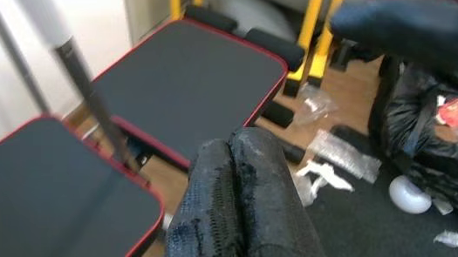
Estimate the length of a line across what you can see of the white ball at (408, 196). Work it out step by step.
Real span: about 7.5 cm
Opposite edges: (399, 208), (416, 187)
Apparent span = sqrt((416 - 399)^2 + (208 - 187)^2) = 27 px
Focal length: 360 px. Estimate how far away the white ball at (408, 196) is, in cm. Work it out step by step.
Depth = focal length * real span / apparent span = 360 * 7.5 / 27 = 100.0 cm
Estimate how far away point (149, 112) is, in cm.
60.8
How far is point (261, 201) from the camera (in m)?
0.07
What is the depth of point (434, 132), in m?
0.94
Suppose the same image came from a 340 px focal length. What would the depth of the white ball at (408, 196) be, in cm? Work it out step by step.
Depth = focal length * real span / apparent span = 340 * 7.5 / 27 = 94.4 cm
